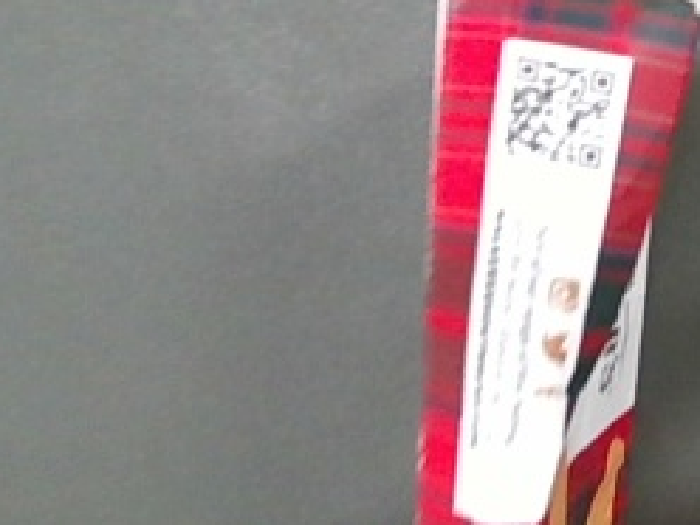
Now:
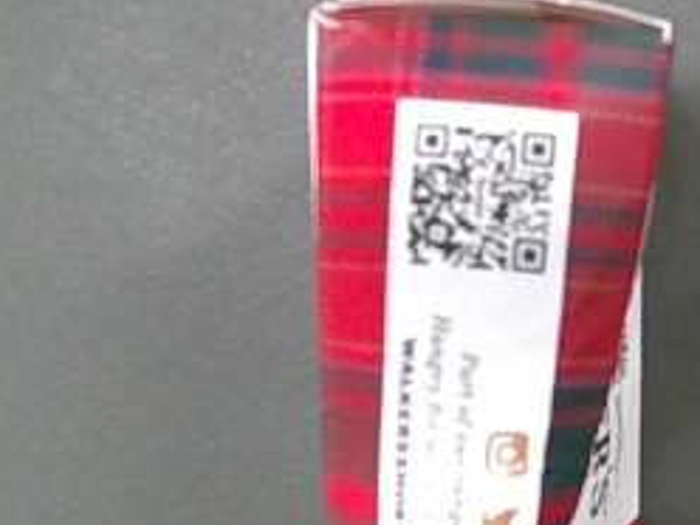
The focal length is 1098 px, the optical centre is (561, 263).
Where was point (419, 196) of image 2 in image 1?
[516, 108]
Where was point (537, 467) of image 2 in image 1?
[583, 307]
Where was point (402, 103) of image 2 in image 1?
[507, 41]
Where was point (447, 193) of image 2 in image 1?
[536, 107]
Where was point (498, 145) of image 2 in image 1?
[574, 76]
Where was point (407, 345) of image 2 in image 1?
[499, 213]
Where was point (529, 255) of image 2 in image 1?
[590, 156]
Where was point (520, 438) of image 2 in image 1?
[573, 284]
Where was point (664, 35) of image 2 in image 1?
[696, 9]
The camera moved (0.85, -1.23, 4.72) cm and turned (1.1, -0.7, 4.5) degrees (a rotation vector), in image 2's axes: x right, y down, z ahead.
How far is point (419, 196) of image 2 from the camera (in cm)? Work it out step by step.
Same point in image 1: (516, 108)
Lens distortion: small
With the camera's turn undone = (516, 108) rotated by (-1.1, 0.7, -4.5) degrees = (518, 133)
Shift in x = 518 - 419 = 99 px
Pixels from centre = 518 - 561 = -43 px
Depth = (focal length * move right - pixels from centre * move ahead) / shift = (1098 * 0.85 - (-43) * 4.72) / 99 = (933.3 - (-202.96)) / 99 = 1136.26 / 99 = 11.5 cm
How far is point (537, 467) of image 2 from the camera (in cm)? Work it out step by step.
Same point in image 1: (583, 307)
Lens distortion: small
With the camera's turn undone = (583, 307) rotated by (-1.1, 0.7, -4.5) degrees = (601, 326)
Shift in y = 326 - 467 = -141 px
Pixels from centre = 326 - 263 = 63 px
Depth = (focal length * move down - pixels from centre * move ahead) / shift = (1098 * (-1.23) - 63 * 4.72) / (-141) = (-1350.54 - 297.36) / (-141) = -1647.9 / (-141) = 11.7 cm
